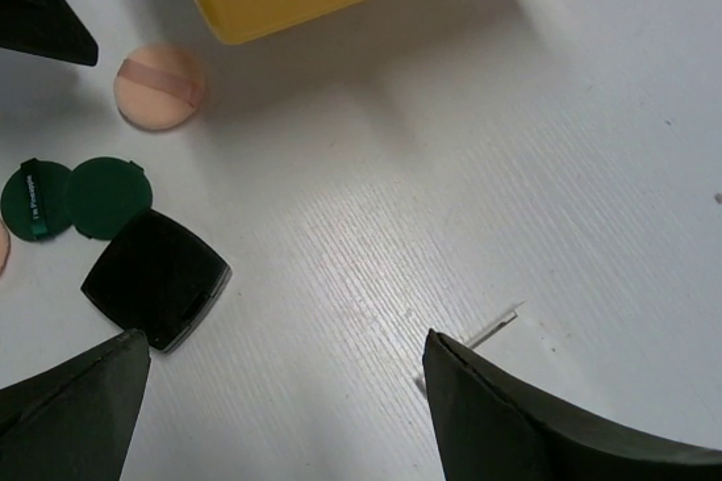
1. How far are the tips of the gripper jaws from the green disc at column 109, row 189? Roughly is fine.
216 millimeters
